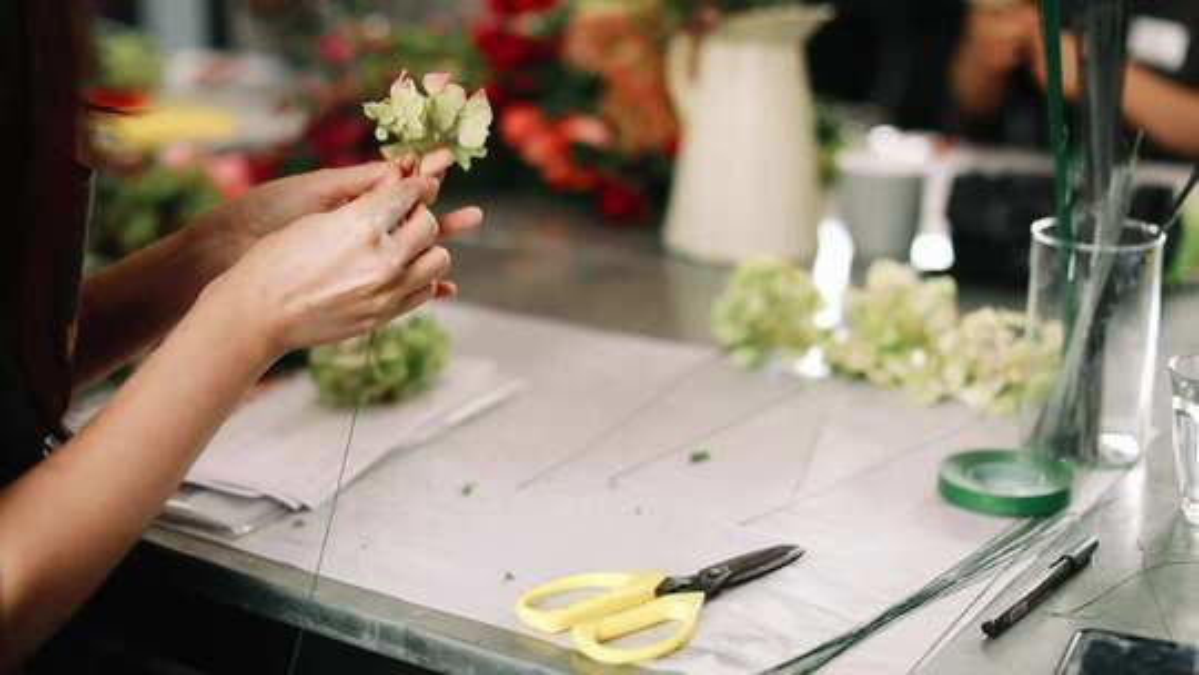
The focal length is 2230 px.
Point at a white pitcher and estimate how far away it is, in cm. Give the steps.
Position in the image: (747, 138)
Endpoints: (738, 260), (753, 12)
Size in pixels = √((753 - 738)² + (260 - 12)²) = 248 px
True size ≈ 26.0 cm
Distance from the camera = focal length · true size / size in pixels = 2230 · 26.0 / 248 = 233.8 cm
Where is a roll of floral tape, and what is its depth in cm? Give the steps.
Position in the image: (1004, 482)
Endpoints: (940, 478), (1069, 487)
Size in pixels = √((1069 - 940)² + (487 - 478)²) = 129 px
True size ≈ 9.9 cm
Distance from the camera = focal length · true size / size in pixels = 2230 · 9.9 / 129 = 171.1 cm
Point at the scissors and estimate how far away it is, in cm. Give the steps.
Position in the image: (642, 605)
Endpoints: (527, 625), (802, 556)
Size in pixels = √((802 - 527)² + (625 - 556)²) = 284 px
True size ≈ 19.4 cm
Distance from the camera = focal length · true size / size in pixels = 2230 · 19.4 / 284 = 152.3 cm
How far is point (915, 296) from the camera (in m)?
1.936
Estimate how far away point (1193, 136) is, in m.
2.737
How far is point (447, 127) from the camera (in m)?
1.560
